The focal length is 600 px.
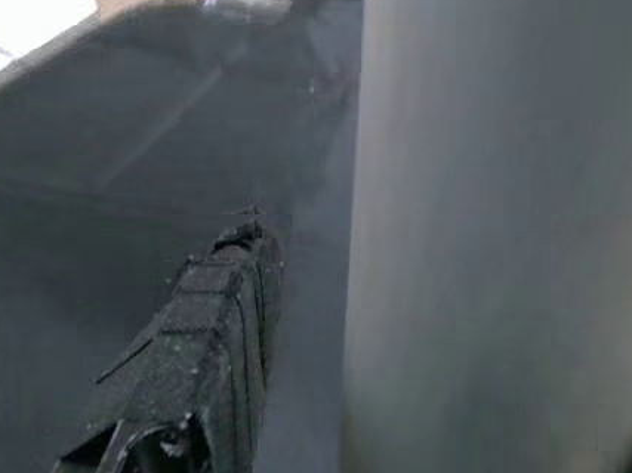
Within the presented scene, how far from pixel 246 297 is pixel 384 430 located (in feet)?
0.082

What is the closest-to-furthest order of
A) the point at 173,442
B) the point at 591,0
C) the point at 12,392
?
the point at 591,0 → the point at 173,442 → the point at 12,392

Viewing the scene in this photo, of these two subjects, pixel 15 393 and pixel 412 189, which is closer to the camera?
pixel 412 189

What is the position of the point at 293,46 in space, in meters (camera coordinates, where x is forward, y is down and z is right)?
(0.565, -0.181, -0.021)

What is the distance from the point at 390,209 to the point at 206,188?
1.137 ft

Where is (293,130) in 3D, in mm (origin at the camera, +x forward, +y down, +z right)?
(453, -80, -16)

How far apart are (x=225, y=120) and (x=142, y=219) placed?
123 millimetres

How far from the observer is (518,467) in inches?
2.56

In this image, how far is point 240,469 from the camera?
79 millimetres

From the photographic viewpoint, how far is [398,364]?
64mm

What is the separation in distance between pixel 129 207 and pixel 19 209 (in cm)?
6.3

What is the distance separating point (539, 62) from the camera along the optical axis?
0.046 meters

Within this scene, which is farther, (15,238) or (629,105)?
(15,238)

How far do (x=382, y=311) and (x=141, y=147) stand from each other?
0.393 meters

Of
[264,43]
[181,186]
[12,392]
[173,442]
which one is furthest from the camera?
[264,43]

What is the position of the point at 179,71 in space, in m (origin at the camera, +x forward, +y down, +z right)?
(0.517, -0.141, -0.116)

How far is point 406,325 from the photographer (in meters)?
0.062

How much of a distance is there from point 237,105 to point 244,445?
0.421 m

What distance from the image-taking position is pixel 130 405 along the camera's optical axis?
0.215 ft

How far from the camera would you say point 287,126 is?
0.458 metres

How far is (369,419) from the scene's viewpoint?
0.233 feet

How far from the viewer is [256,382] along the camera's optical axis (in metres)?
0.087
